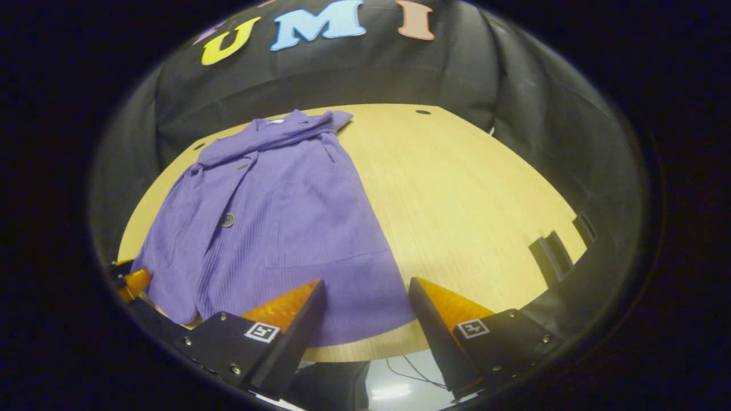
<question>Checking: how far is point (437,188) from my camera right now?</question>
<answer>About 23.5 centimetres.</answer>
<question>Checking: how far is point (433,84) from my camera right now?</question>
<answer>About 55.0 centimetres.</answer>
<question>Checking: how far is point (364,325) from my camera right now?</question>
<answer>About 12.2 centimetres.</answer>
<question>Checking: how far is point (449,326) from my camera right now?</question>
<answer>About 7.3 centimetres.</answer>
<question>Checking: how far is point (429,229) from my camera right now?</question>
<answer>About 18.7 centimetres.</answer>
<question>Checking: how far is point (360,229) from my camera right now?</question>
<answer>About 18.0 centimetres.</answer>
